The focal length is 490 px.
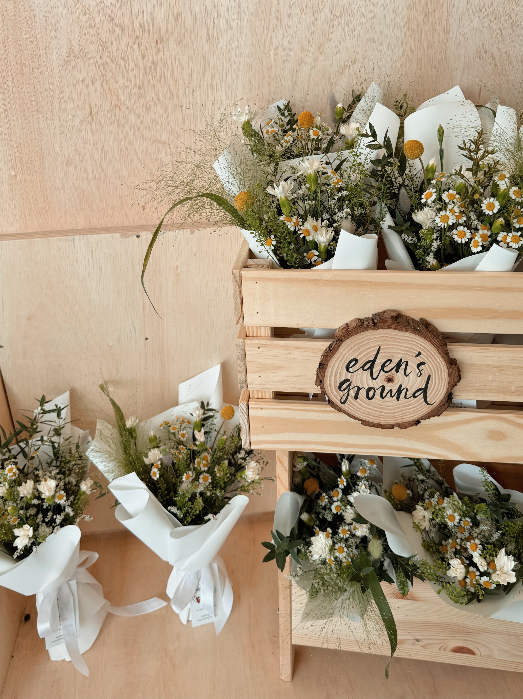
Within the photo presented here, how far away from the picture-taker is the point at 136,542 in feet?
4.34

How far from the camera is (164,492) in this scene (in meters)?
1.03

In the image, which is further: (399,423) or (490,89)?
(490,89)

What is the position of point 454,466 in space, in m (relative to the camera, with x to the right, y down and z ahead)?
(0.41, 0.25, 1.04)

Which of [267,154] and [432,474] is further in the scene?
[432,474]

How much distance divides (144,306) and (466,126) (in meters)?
0.71

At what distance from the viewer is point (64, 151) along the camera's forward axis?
973 millimetres

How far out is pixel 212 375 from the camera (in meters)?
1.13

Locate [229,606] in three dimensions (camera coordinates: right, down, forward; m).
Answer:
(-0.07, 0.59, 1.14)

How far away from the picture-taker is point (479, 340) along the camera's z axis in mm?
757

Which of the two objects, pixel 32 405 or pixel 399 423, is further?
pixel 32 405

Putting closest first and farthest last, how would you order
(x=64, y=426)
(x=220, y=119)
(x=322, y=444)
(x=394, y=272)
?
1. (x=394, y=272)
2. (x=322, y=444)
3. (x=220, y=119)
4. (x=64, y=426)

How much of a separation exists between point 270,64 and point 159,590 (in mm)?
1183

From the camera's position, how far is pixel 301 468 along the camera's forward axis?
100 centimetres

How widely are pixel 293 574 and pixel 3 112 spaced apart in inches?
40.4

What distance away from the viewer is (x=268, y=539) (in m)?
1.28

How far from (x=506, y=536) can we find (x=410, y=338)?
43 centimetres

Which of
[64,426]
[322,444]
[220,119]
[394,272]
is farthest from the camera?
[64,426]

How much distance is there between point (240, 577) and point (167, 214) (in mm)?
886

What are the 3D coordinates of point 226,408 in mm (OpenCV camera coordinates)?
(-75, 127, 1061)

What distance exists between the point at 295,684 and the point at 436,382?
74 centimetres

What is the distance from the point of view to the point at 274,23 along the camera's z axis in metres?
0.87

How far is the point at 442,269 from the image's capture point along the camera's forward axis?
0.68 meters
